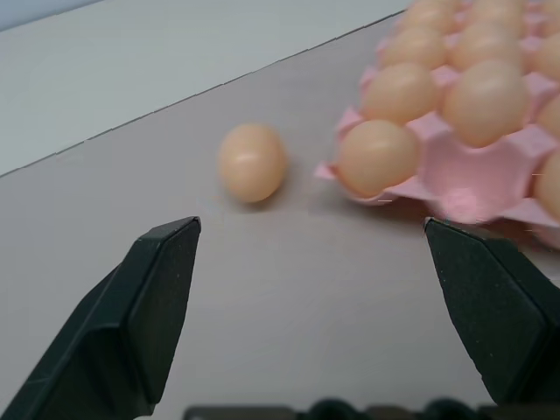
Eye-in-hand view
How far should the jaws open to grab the loose egg at (252, 162) (cm)?
Answer: 3.7 cm
The loose egg at (252, 162) to the carton at (465, 185), how far (cm)?
Answer: 10.3 cm
